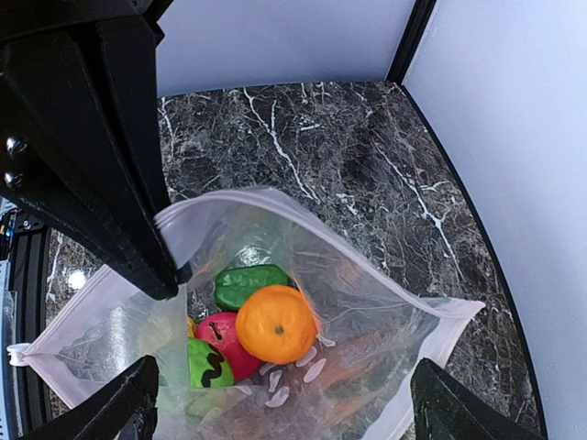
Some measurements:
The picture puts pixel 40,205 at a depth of 7.8 cm.
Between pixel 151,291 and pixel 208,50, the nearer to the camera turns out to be pixel 151,291.
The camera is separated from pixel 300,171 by 49.4 cm.
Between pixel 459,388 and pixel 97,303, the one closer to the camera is pixel 459,388.
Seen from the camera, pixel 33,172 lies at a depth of 7.7 cm.
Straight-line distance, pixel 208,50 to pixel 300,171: 30.7 cm.
